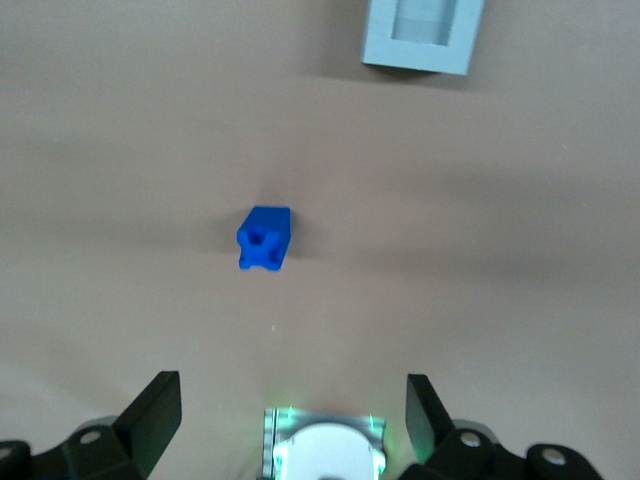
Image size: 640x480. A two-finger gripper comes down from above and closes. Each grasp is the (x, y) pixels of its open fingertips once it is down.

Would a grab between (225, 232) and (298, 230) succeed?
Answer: Yes

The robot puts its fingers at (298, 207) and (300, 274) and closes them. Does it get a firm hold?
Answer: No

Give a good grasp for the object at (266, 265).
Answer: [[233, 239], [292, 243]]

